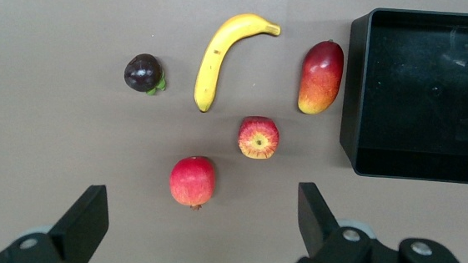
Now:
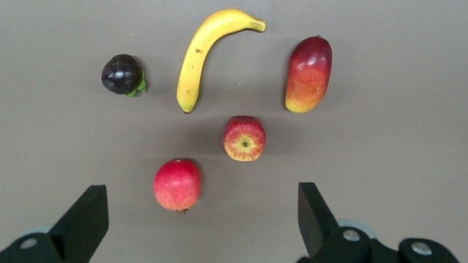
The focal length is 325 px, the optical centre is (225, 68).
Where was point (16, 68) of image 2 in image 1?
[43, 66]
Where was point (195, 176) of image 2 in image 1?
[210, 173]
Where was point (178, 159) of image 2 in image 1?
[194, 157]
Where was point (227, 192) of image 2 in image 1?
[240, 190]
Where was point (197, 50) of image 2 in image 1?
[215, 51]
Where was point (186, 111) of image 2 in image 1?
[203, 110]
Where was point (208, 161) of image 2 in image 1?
[222, 159]
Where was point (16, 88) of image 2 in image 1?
[42, 85]
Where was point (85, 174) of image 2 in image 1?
[104, 168]
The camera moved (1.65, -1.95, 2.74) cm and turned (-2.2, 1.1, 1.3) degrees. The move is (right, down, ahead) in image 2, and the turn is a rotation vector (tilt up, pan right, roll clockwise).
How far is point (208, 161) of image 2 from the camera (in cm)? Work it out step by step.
Same point in image 1: (222, 159)
Lens distortion: small
With the camera's turn undone = (222, 159) rotated by (2.2, -1.1, -1.3) degrees = (218, 146)
Shift in y = 146 - 161 = -15 px
Pixels from centre = 146 - 68 = 78 px
Depth = (focal length × move down - pixels from centre × move ahead) / shift = (325 × (-1.95) - 78 × 2.74) / (-15) = (-633.75 - 213.72) / (-15) = -847.47 / (-15) = 56.5 cm
